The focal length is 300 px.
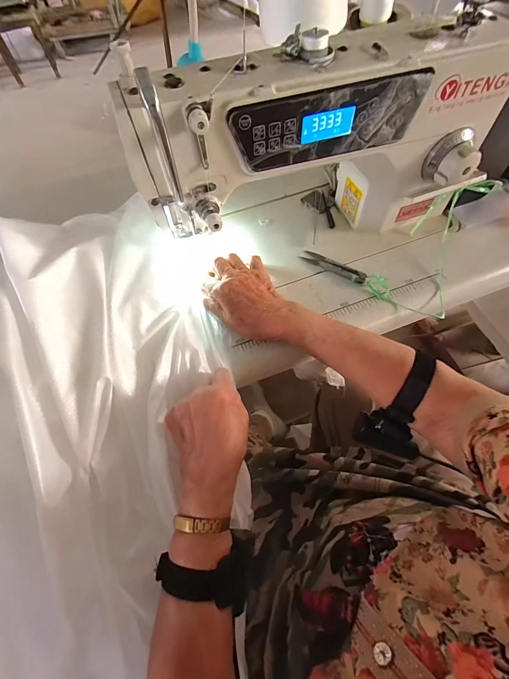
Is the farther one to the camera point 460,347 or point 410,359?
point 460,347

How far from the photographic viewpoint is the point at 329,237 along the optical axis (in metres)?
0.461

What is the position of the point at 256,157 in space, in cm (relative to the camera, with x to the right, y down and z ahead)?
(0.2, -18.2, 30.4)

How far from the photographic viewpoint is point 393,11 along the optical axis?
0.519 meters

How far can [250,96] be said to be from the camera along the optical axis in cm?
26.4

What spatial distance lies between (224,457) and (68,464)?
6.51 inches

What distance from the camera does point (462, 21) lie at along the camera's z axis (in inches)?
11.30

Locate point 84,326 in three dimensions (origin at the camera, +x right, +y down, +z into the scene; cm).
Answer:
(-18.9, -1.4, 33.6)

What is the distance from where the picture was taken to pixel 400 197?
0.415 meters

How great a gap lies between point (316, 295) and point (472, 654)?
0.344 meters

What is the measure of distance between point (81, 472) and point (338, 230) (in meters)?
0.458

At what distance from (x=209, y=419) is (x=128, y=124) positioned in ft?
0.872

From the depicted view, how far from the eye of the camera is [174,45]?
5.232 feet

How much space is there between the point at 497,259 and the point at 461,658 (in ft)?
1.452

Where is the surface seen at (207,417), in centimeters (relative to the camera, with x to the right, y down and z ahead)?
(-4.4, 7.3, 28.4)

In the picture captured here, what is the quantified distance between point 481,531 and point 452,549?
0.028 meters

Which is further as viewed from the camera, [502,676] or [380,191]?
[380,191]

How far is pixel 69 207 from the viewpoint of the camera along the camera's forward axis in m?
1.560

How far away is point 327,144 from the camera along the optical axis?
0.317 meters

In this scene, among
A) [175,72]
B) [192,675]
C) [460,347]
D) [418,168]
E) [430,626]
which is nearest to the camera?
[430,626]

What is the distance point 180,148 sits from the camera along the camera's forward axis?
28.5 cm

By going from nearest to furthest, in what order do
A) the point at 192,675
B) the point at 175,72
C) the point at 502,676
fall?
the point at 502,676 → the point at 192,675 → the point at 175,72

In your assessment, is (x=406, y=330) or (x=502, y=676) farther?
(x=406, y=330)
